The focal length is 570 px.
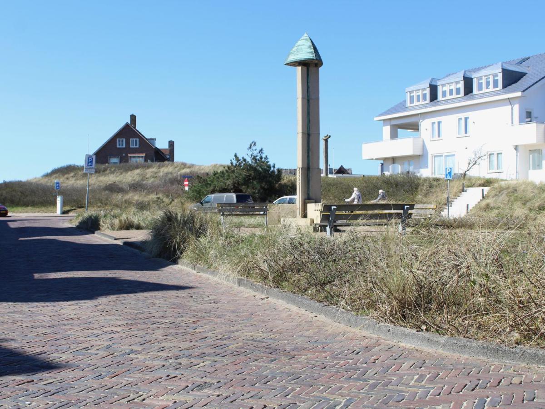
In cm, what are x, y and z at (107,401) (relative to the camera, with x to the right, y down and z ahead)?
(-123, 147, 427)

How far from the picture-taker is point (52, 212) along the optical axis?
47.5m

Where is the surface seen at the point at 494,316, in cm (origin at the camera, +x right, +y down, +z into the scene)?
(219, 111, 566)

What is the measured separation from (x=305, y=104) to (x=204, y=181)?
77.2 feet

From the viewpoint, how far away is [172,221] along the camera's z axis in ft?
45.0

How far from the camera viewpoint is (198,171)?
68.8 metres

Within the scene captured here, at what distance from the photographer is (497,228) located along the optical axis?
754 centimetres

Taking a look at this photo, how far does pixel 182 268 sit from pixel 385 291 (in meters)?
6.26

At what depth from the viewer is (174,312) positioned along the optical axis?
746cm

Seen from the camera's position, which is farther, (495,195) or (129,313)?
(495,195)

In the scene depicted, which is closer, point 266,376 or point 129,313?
point 266,376

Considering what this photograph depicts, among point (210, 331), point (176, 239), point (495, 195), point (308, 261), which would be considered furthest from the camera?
point (495, 195)

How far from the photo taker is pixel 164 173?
70062 millimetres

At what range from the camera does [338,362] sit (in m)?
5.21

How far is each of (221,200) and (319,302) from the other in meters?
27.2

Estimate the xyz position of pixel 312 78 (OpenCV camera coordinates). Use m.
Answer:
(1.38, -4.32, 19.64)

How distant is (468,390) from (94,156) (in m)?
29.1

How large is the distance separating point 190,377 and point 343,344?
176 cm

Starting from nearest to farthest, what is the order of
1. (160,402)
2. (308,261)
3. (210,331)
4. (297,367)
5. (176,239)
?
(160,402) → (297,367) → (210,331) → (308,261) → (176,239)

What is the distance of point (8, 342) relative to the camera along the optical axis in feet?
19.5

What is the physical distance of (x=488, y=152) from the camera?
40281 millimetres

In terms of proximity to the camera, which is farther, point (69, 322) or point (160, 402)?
point (69, 322)

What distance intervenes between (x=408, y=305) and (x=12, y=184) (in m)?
57.0
